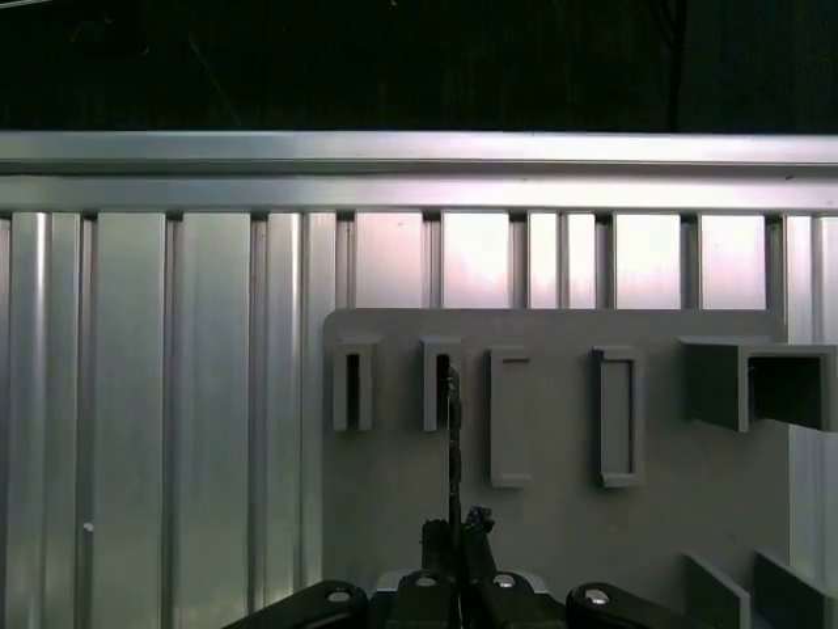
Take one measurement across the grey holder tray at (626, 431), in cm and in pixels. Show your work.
Real size ≈ 20.7 cm
Edge pixels: (324, 468), (787, 469)
Size in the image = √((787 - 324)² + (469 - 468)²) = 463 px
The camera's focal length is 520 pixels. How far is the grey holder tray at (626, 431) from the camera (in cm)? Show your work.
Depth = focal length × real size / size in the image = 520 × 20.7 / 463 = 23.2 cm
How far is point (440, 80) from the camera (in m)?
1.057
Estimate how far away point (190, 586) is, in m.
0.233
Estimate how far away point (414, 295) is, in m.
0.235
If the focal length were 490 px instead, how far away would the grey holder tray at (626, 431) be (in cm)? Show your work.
Depth = focal length × real size / size in the image = 490 × 20.7 / 463 = 21.9 cm
